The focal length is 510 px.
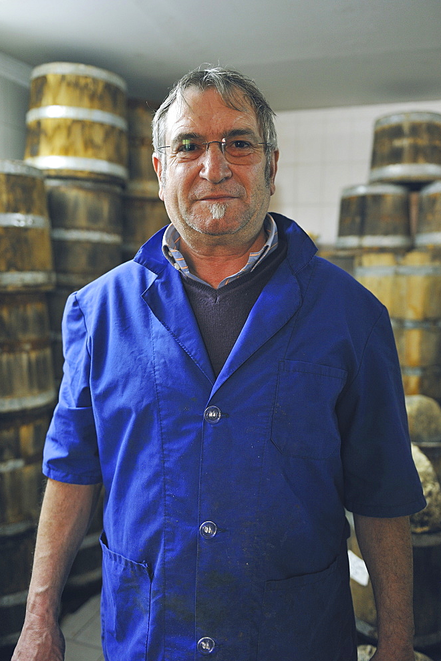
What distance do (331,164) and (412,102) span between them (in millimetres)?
651

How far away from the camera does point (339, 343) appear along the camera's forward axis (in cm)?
111

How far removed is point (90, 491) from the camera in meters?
1.31

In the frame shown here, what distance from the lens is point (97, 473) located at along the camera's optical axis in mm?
1275

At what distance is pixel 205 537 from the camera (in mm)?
1044

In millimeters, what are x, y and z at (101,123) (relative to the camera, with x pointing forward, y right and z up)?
(2459, -576, 998)

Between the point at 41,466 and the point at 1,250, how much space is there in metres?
0.97

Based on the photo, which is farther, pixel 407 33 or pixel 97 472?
pixel 407 33

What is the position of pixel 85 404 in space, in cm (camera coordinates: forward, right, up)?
(125, -33, -18)

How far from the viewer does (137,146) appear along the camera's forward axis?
2.85m

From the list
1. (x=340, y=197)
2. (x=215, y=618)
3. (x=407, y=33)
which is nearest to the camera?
(x=215, y=618)

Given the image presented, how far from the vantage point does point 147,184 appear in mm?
2885

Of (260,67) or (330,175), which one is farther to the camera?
(330,175)

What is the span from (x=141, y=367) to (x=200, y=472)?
265mm

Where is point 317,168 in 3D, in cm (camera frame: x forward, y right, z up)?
(373, 71, 119)

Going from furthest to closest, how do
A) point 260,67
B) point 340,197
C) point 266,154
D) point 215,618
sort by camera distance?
point 340,197 > point 260,67 > point 266,154 > point 215,618

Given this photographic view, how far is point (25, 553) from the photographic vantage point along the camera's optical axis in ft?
7.31

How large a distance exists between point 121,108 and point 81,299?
5.41 feet

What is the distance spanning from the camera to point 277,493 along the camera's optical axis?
1.06 m

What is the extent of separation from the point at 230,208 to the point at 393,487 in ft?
2.38

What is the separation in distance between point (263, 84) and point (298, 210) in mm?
1082

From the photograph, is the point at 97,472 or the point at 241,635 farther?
the point at 97,472

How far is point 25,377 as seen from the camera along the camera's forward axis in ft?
7.41
